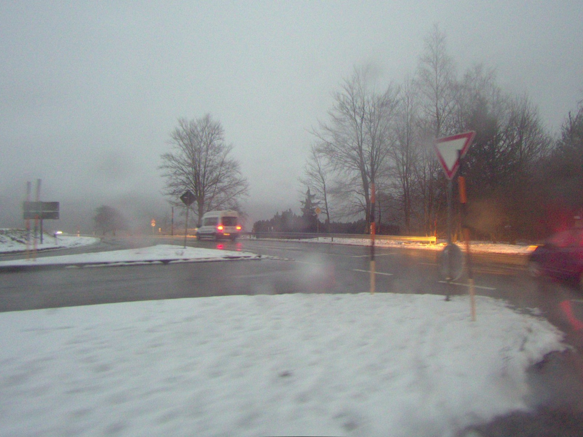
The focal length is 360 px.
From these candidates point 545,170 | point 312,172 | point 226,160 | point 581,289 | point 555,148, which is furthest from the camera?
point 226,160

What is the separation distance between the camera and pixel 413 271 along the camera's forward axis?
1078 centimetres

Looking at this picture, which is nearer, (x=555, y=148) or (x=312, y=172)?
(x=555, y=148)

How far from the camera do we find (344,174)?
37.4 m

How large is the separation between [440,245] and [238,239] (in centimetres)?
1739

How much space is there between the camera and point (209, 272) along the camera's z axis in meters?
9.76

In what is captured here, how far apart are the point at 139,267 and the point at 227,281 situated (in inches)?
168

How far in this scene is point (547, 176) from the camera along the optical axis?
96.7ft

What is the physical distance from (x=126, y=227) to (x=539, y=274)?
6187cm

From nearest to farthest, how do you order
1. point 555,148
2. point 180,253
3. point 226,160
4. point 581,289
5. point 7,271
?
point 581,289 → point 7,271 → point 180,253 → point 555,148 → point 226,160

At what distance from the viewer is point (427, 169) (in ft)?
20.6

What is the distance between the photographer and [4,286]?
7.29 metres

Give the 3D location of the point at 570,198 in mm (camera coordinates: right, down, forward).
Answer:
(23663, -1647, 29608)

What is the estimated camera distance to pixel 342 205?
3752 cm

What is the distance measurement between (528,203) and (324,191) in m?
17.3

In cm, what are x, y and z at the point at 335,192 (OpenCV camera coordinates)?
(407, -232, 3274)

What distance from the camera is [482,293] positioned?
7.13 meters

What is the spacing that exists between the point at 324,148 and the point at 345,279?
83.1 ft

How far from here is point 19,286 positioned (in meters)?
7.34

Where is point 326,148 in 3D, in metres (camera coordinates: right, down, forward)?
(3.22, -6.18, 32.95)

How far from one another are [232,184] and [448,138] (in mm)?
40931

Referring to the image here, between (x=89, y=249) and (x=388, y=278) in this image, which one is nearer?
(x=388, y=278)

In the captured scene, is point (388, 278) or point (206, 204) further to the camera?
point (206, 204)
